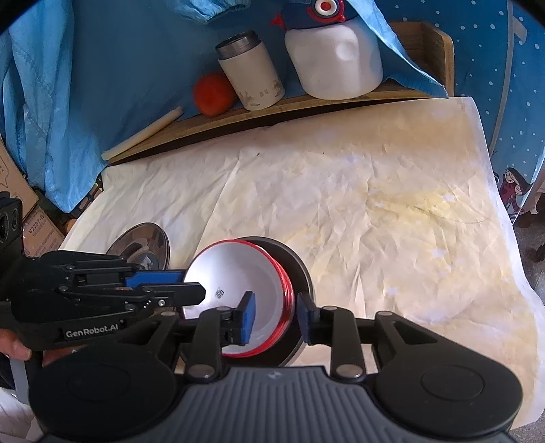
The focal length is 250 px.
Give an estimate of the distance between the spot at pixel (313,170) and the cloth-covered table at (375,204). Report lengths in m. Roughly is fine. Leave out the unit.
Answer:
0.10
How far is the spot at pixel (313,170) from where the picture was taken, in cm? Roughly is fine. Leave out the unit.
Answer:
32
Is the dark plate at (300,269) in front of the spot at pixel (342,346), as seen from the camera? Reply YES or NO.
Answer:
NO
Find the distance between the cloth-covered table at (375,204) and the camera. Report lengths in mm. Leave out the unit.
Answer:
259
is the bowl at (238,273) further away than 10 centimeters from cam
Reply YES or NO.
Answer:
YES
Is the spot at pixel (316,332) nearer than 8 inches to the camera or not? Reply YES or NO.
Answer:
YES
